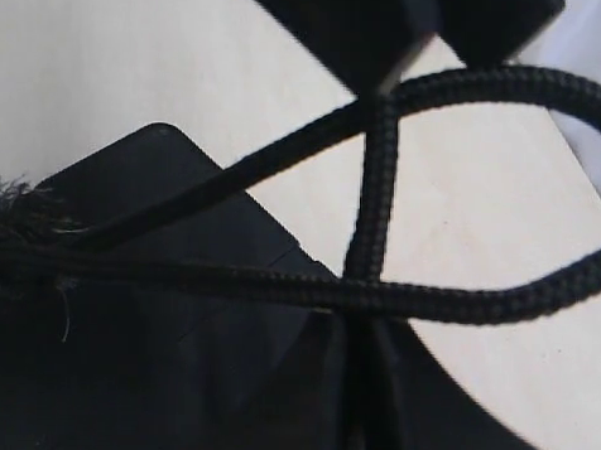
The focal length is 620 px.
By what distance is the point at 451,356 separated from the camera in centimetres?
37.0

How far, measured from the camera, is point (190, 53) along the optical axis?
18.08 inches

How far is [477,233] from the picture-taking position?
1.423ft

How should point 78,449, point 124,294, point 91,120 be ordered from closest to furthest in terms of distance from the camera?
1. point 78,449
2. point 124,294
3. point 91,120

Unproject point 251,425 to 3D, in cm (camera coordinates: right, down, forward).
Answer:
(-0.6, 2.4, 7.5)

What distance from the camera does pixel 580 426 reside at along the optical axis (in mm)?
364

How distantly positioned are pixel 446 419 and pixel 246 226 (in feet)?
0.77

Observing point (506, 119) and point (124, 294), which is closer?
point (124, 294)

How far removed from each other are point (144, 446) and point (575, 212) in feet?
1.21

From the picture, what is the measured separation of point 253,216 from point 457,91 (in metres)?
0.20

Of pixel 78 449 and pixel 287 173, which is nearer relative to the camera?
pixel 78 449

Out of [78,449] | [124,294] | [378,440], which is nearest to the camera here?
[378,440]

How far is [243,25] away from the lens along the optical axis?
1.621 feet

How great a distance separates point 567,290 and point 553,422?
0.985 ft

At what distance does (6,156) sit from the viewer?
36.5cm

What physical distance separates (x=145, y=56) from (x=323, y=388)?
15.87 inches

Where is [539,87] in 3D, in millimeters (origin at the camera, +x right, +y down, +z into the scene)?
(42, -24, 107)

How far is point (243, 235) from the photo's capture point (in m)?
0.30

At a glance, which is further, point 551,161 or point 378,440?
point 551,161

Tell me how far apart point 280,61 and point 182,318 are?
0.893ft

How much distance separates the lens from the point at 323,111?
46.3 centimetres

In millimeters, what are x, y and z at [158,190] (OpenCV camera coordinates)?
(-68, -16, 303)

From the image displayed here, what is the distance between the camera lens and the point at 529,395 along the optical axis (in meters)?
0.37
